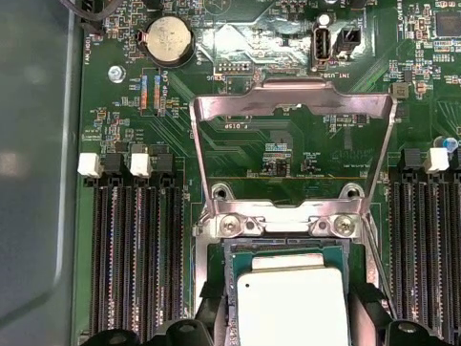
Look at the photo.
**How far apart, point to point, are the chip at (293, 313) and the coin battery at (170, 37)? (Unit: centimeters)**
12.3 centimeters.

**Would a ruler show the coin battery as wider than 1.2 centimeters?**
Yes.

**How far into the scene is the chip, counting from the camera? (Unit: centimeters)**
14.5 centimeters.

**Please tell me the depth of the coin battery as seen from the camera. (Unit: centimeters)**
16.2 centimeters.

